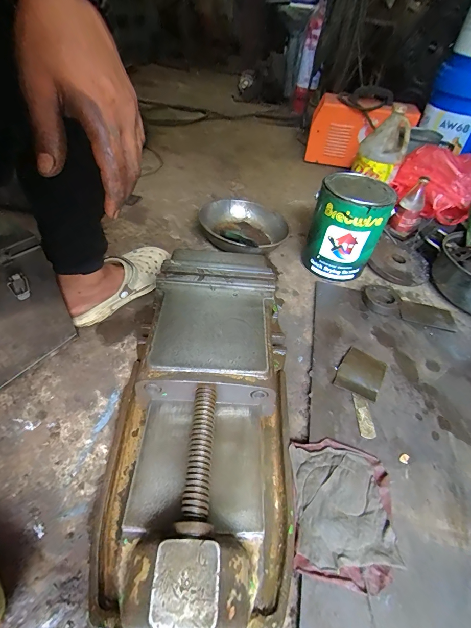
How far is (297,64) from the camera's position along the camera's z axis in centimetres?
226.8

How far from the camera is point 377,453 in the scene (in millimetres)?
466

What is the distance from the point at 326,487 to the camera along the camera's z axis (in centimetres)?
41.8

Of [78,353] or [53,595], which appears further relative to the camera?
[78,353]

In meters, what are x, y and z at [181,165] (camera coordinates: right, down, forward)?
(-0.212, -0.587, 1.223)

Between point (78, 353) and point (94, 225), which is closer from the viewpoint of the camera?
point (94, 225)

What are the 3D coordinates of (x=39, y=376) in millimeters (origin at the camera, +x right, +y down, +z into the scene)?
(-333, 106, 527)

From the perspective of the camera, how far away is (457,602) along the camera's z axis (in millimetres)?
360

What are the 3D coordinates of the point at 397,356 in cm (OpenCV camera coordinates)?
(32.0, 8.4, 61.4)

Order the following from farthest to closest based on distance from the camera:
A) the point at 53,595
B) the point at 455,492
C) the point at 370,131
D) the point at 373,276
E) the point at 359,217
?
the point at 370,131
the point at 373,276
the point at 359,217
the point at 455,492
the point at 53,595

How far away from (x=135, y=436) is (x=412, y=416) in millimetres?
448

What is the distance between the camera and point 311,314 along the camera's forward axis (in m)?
0.69

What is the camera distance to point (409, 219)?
949 mm

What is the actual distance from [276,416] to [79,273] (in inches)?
15.62

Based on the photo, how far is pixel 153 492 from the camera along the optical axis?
13.56 inches

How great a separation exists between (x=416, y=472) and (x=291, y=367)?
0.24m

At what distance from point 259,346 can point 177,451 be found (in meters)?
0.17

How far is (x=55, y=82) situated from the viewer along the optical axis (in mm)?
210

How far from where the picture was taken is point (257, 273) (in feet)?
1.84

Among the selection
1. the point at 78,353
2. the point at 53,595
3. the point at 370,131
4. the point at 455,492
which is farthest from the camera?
the point at 370,131

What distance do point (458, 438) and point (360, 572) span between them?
0.899ft

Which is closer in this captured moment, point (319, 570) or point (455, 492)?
point (319, 570)

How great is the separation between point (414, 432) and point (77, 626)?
19.98 inches
